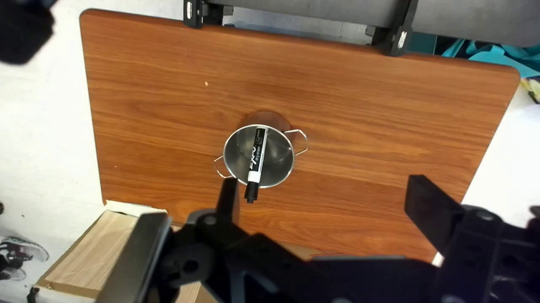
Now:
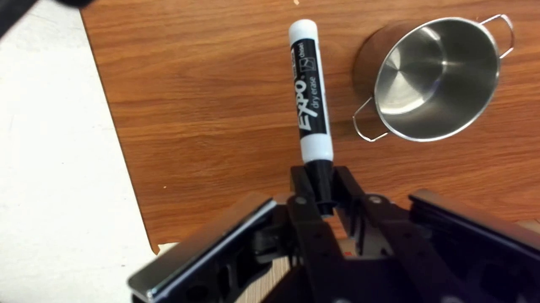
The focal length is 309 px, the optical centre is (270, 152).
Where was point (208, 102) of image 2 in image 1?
[148, 125]
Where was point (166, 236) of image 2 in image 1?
[112, 196]
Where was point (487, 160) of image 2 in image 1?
[319, 208]
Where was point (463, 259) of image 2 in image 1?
on the gripper
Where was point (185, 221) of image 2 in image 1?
[125, 190]
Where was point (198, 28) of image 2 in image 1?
[148, 83]
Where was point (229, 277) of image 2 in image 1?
on the gripper
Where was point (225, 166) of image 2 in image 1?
[153, 164]
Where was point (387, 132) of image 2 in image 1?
hidden
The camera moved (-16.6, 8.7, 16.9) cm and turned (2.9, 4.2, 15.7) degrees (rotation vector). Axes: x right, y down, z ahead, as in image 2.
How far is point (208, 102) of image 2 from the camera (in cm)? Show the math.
Match in image 1: (148, 125)
Lens distortion: small
With the camera's turn undone = (148, 125) rotated by (-2.9, -4.2, -15.7) degrees = (121, 178)
Disparity in x = 121 − 208 = -87 px
Pixels from centre = 121 − 270 = -149 px
Depth = (focal length × move right − pixels from centre × move ahead) / disparity = (309 × (-16.6) − (-149) × 16.9) / (-87) = (-5129.4 − (-2518.1)) / (-87) = -2611.3 / (-87) = 30.0 cm
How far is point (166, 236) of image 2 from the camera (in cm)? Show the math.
Match in image 1: (112, 196)
Lens distortion: small
With the camera's turn undone = (112, 196) rotated by (-2.9, -4.2, -15.7) degrees = (102, 261)
Disparity in x = 102 − 166 = -64 px
Pixels from centre = 102 − 270 = -168 px
Depth = (focal length × move right − pixels from centre × move ahead) / disparity = (309 × (-16.6) − (-168) × 16.9) / (-64) = (-5129.4 − (-2839.2)) / (-64) = -2290.2 / (-64) = 35.8 cm
